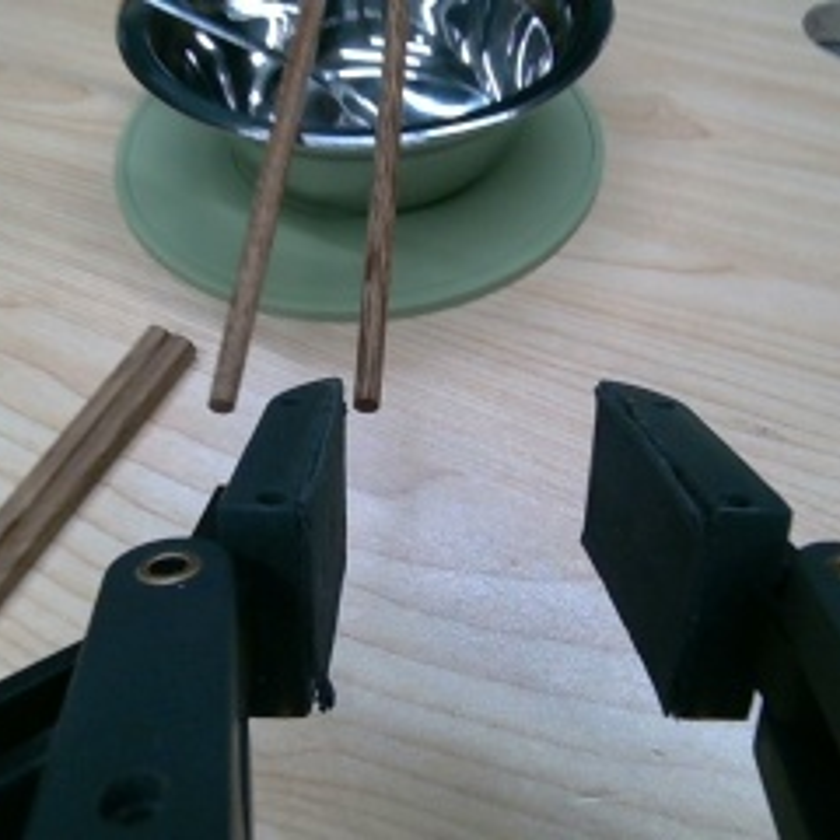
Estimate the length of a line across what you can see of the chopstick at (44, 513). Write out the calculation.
True size ≈ 1.3 cm
Edges: (17, 491), (61, 526)
Apparent size = sqrt((61 - 17)^2 + (526 - 491)^2) = 56 px
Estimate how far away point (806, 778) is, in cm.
6.4
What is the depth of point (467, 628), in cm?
16.2
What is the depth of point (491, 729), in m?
0.151
